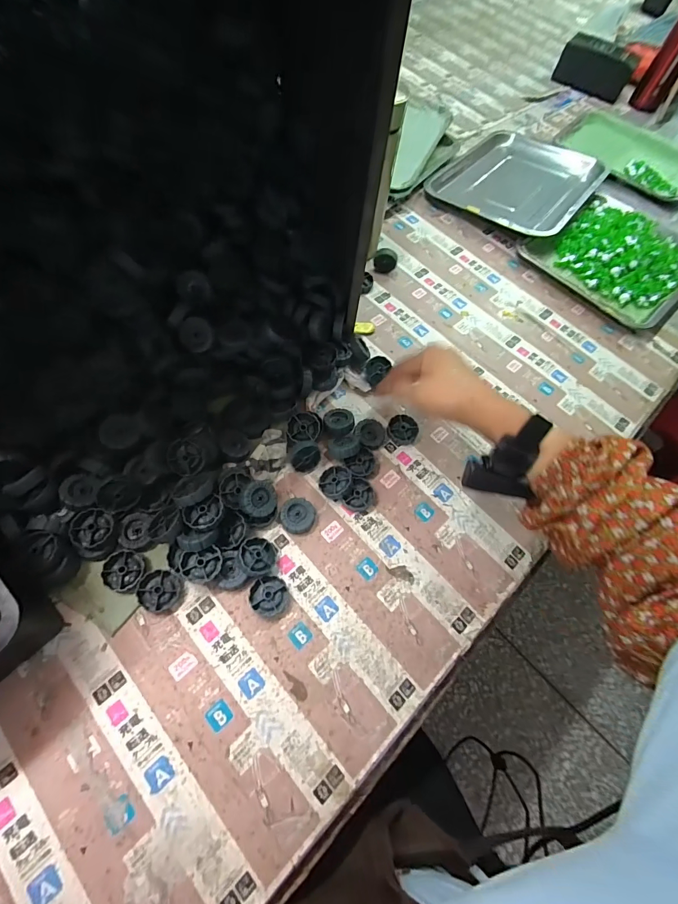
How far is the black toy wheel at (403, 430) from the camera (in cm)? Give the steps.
Endpoints: (402, 414), (402, 445)
Physical size: about 4.0 cm
Size in the image = 445 - 414 = 31 px
Focal length: about 380 px
Distance from the camera = focal length * physical size / size in the image = 380 * 4.0 / 31 = 49.0 cm
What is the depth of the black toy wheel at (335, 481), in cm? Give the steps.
Endpoints: (346, 468), (324, 496)
Physical size: about 4.0 cm
Size in the image = sqrt((346 - 324)^2 + (496 - 468)^2) = 36 px
Distance from the camera = focal length * physical size / size in the image = 380 * 4.0 / 36 = 42.2 cm
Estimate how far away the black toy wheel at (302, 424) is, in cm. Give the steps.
Endpoints: (287, 426), (322, 426)
Physical size: about 4.2 cm
Size in the image = 322 - 287 = 35 px
Distance from the camera = focal length * physical size / size in the image = 380 * 4.2 / 35 = 45.6 cm
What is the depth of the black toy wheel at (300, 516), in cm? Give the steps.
Endpoints: (278, 516), (317, 516)
Physical size: about 4.3 cm
Size in the image = 317 - 278 = 39 px
Distance from the camera = focal length * physical size / size in the image = 380 * 4.3 / 39 = 41.9 cm
